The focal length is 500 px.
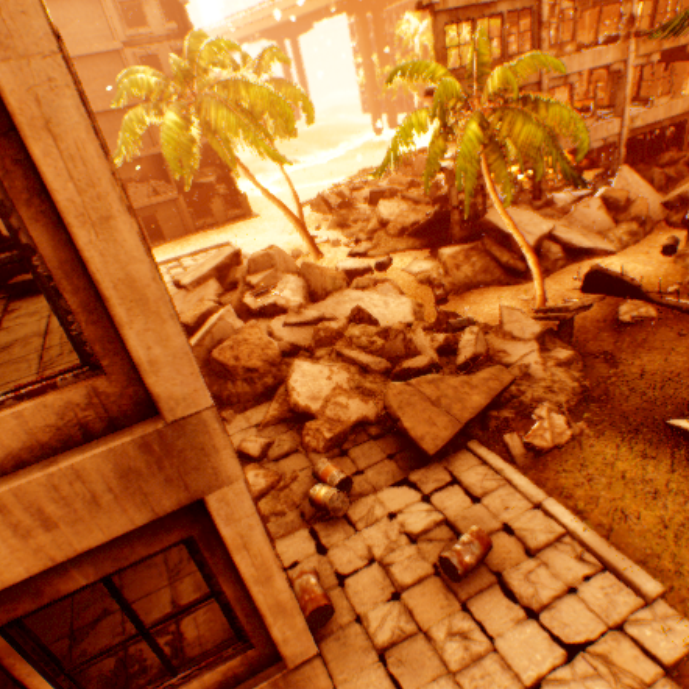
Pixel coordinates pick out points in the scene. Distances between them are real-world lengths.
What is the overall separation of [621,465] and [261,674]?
29.7 feet

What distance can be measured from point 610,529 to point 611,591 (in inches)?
53.7

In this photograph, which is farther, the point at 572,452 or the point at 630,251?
the point at 630,251

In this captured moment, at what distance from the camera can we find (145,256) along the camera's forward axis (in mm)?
2866

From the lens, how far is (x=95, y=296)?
9.69ft

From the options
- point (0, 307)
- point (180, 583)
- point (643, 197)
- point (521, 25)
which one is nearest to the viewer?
point (180, 583)

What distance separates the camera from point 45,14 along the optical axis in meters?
2.37

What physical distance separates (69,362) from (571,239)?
66.1ft

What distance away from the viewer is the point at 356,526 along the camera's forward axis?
10340 millimetres

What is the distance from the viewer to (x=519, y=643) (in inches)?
295

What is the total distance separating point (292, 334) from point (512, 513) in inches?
374

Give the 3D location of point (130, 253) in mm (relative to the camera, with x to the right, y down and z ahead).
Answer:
(-1160, -482, 2829)

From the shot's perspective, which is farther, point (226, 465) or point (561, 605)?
point (561, 605)

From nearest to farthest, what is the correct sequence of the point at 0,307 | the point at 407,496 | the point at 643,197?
the point at 0,307, the point at 407,496, the point at 643,197

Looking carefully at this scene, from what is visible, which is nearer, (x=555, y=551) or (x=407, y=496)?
(x=555, y=551)

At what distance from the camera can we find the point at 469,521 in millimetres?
9725

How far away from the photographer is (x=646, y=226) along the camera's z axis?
21651 mm

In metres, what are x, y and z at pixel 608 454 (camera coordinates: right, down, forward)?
(6.01, 2.52, 10.86)

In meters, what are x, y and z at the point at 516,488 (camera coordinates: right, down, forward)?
(3.68, 3.10, 10.24)

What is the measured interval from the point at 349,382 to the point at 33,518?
11.3m

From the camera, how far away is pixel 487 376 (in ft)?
42.7

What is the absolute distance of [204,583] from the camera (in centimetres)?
578

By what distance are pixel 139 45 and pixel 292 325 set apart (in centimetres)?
2825
